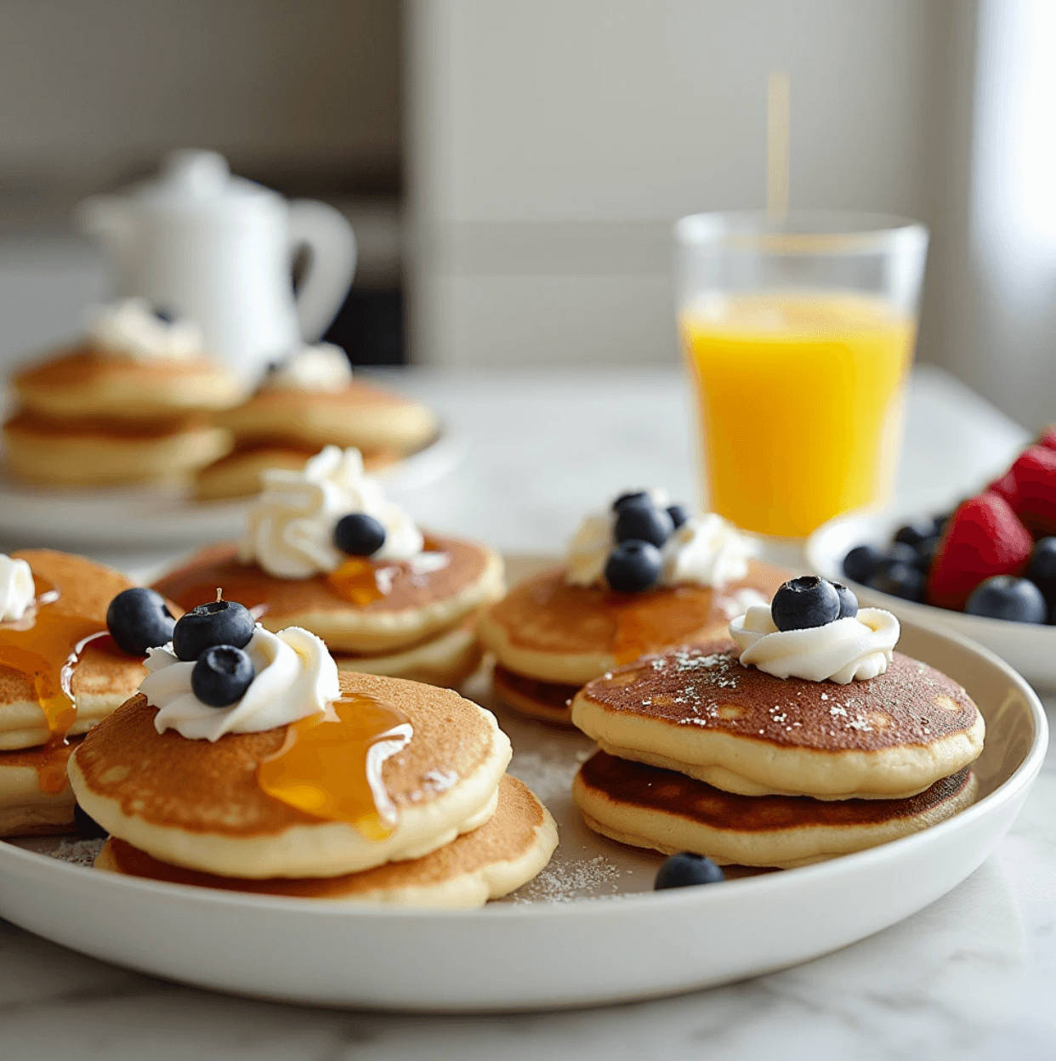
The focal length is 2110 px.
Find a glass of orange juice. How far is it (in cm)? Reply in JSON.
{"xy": [799, 359], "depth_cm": 67.4}
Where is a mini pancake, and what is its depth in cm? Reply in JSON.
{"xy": [405, 880], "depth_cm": 40.3}
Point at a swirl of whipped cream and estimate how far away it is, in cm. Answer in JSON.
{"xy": [262, 701], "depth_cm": 41.5}
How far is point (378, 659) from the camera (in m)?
0.524
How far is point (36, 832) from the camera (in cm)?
44.9
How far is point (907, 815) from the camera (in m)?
0.428
